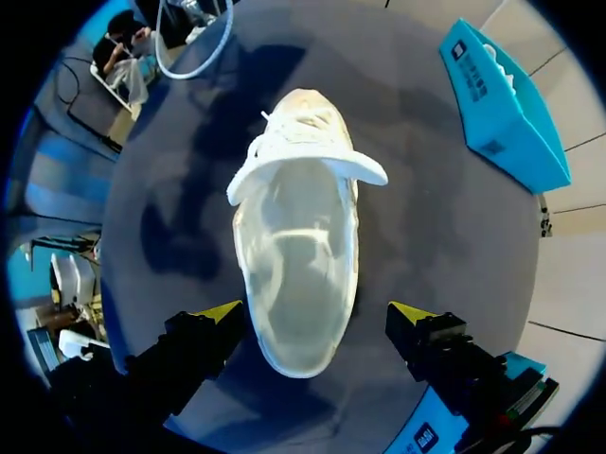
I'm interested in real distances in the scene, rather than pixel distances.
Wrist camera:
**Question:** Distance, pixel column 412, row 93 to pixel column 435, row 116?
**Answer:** around 5.8 cm

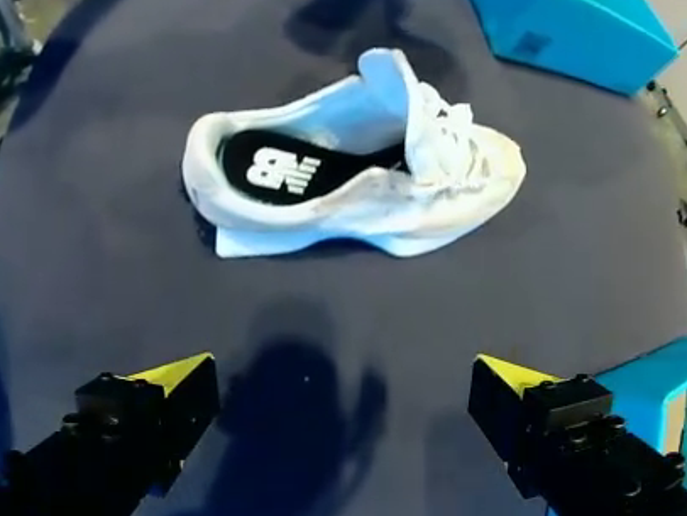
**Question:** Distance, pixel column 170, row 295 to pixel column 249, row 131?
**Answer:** around 15.5 cm

